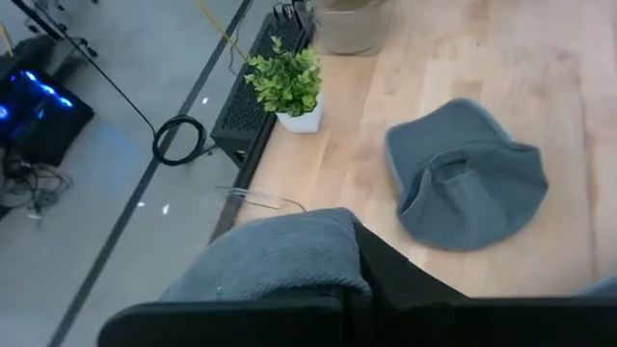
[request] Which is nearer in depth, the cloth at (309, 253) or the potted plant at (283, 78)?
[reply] the cloth
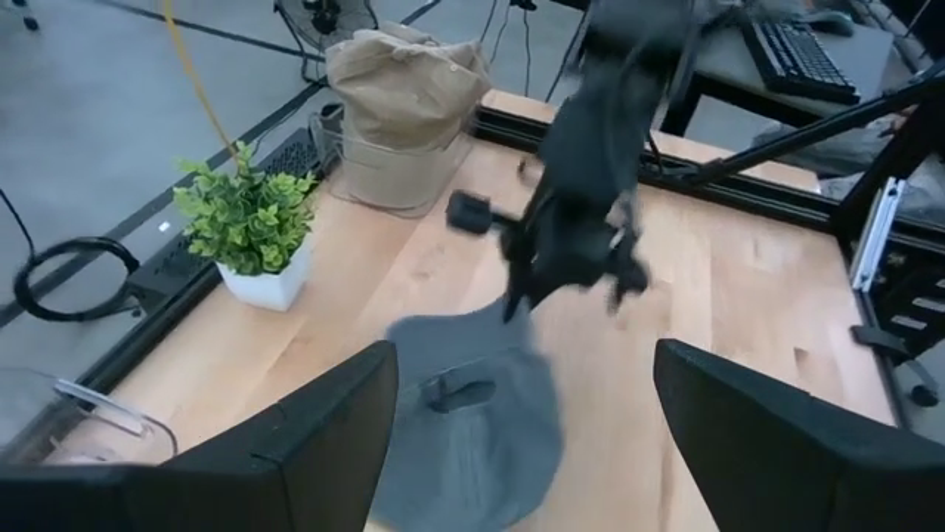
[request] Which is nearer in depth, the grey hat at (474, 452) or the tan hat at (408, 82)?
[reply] the grey hat
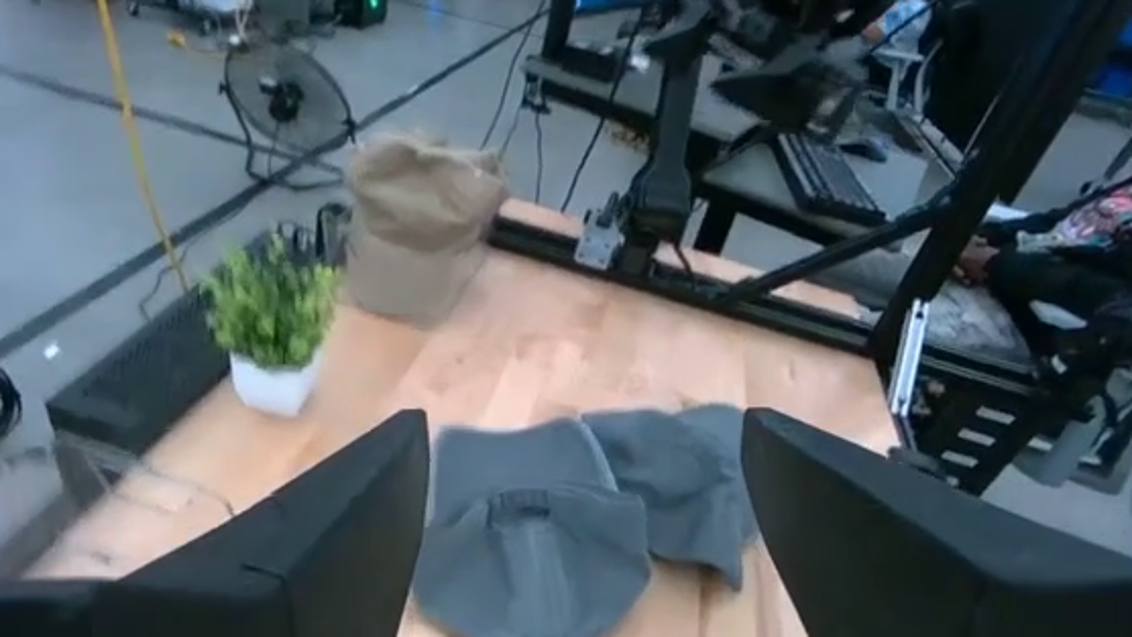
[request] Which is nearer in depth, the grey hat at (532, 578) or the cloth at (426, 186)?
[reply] the grey hat
